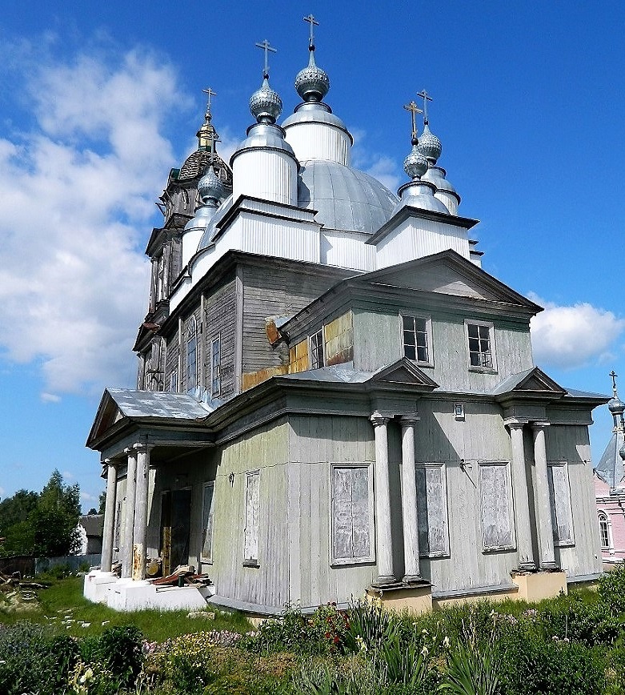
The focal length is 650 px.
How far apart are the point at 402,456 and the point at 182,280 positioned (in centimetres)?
1344

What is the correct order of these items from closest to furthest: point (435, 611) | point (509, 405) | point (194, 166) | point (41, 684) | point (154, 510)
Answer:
1. point (41, 684)
2. point (435, 611)
3. point (509, 405)
4. point (154, 510)
5. point (194, 166)

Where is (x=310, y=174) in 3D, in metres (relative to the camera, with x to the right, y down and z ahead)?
(-0.06, -6.15, 23.28)

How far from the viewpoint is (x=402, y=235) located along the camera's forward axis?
19.9 meters

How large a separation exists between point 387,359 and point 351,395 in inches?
62.8

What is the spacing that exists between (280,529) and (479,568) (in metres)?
4.64

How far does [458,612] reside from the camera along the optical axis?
1065cm

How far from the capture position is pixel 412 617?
1115 centimetres

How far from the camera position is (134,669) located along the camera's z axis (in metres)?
7.41

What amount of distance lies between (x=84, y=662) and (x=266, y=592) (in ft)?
19.0

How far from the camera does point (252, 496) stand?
14.0 m

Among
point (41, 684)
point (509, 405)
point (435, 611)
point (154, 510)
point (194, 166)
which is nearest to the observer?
point (41, 684)

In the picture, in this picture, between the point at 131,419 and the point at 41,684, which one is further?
the point at 131,419

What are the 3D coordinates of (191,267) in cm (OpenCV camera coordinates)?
(-428, -282, 2316)

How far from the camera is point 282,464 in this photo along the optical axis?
41.5ft

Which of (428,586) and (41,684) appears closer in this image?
(41,684)

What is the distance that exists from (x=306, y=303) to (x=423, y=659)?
494 inches

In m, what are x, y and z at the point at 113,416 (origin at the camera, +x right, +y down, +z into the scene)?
(-5.62, 1.95, 18.41)

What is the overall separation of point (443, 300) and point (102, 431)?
35.7 ft

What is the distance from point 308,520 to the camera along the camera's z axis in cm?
1234

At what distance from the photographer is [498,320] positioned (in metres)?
16.1

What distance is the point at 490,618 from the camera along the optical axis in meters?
9.77

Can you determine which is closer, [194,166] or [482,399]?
[482,399]
